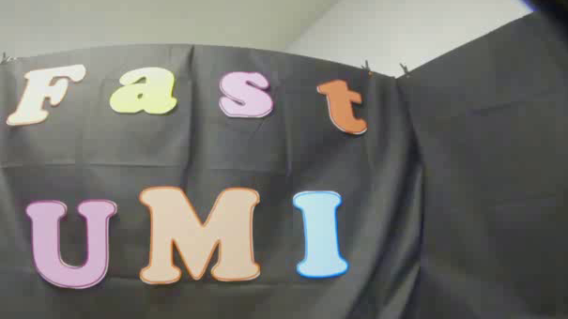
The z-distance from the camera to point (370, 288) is 87 centimetres.
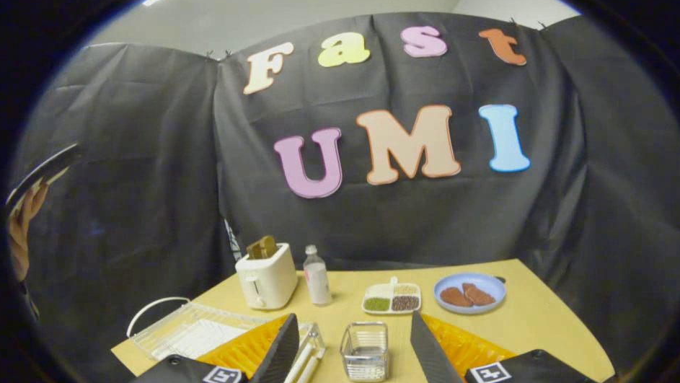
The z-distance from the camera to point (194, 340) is 41 centimetres.
